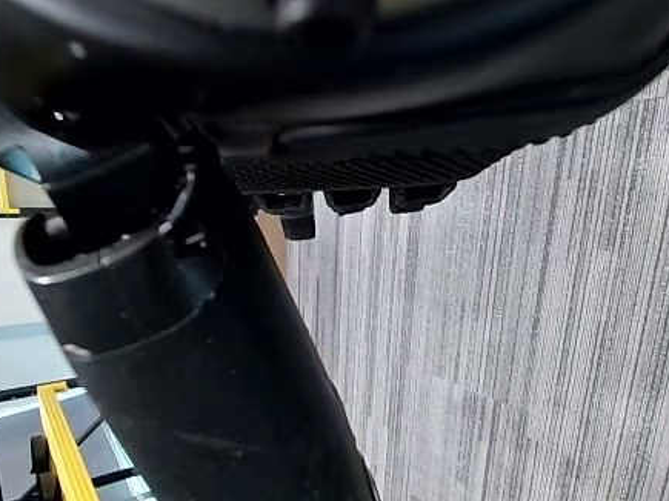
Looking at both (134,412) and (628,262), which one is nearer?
(134,412)

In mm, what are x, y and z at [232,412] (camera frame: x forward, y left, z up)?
(70, 16, -26)

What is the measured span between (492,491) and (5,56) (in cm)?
96.7

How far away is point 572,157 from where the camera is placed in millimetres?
720

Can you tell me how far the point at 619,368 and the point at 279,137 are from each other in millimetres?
750

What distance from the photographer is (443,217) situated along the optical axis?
0.914 m

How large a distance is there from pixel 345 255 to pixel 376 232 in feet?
0.427

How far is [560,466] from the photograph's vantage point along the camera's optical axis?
2.416ft

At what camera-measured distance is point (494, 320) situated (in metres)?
0.826

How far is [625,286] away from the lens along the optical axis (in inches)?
26.20

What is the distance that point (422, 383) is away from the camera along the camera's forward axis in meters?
0.972

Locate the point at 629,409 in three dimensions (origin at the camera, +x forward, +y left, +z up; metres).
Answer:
(0.660, -0.407, -0.222)

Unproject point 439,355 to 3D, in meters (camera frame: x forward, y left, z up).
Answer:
(0.929, -0.207, -0.211)

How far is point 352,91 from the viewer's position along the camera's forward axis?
5.7cm

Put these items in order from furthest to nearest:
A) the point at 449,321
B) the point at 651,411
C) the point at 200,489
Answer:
the point at 449,321
the point at 651,411
the point at 200,489

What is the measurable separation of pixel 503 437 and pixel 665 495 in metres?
0.239

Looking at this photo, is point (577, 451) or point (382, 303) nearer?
point (577, 451)

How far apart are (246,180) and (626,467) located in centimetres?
79.1

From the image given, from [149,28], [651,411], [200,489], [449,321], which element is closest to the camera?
[149,28]

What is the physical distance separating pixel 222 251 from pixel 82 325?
0.022 meters

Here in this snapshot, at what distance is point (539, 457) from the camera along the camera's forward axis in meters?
0.764

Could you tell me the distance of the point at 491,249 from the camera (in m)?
0.831

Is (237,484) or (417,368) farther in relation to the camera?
(417,368)
